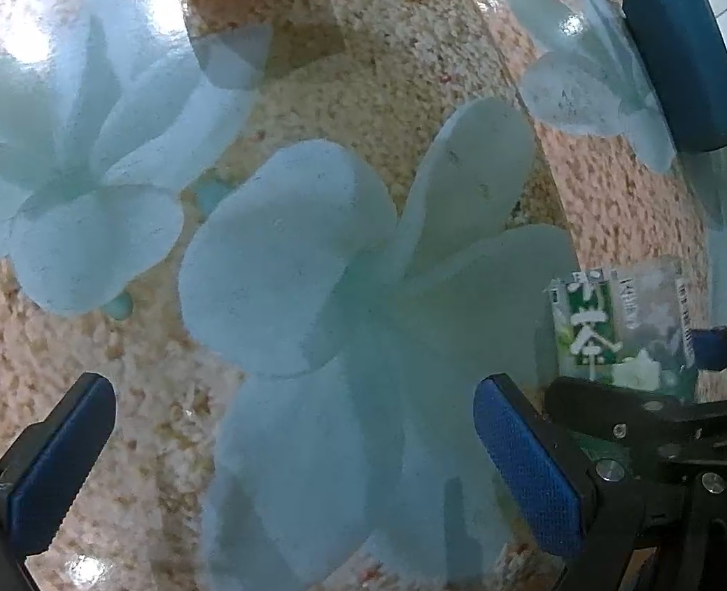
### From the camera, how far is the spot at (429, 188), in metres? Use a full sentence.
The image puts the spot at (429, 188) at a depth of 0.171 m.

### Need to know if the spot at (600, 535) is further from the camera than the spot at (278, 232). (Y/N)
N

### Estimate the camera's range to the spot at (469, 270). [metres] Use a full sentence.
The spot at (469, 270) appears at a camera distance of 0.173 m.

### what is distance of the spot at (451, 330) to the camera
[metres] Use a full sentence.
The range from the camera to the spot at (451, 330) is 0.169 m.

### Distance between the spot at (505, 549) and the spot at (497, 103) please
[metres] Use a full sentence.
The segment joining the spot at (505, 549) and the spot at (497, 103) has a length of 0.211 m.

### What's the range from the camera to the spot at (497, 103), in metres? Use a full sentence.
The range from the camera to the spot at (497, 103) is 0.186 m.

